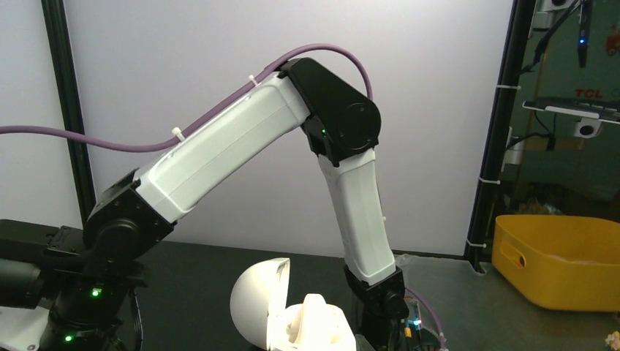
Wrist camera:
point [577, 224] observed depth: 0.764 m
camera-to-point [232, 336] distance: 0.526 m
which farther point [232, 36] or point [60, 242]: Point [232, 36]
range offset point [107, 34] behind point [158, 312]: 0.182 m
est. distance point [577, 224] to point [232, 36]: 0.937 m
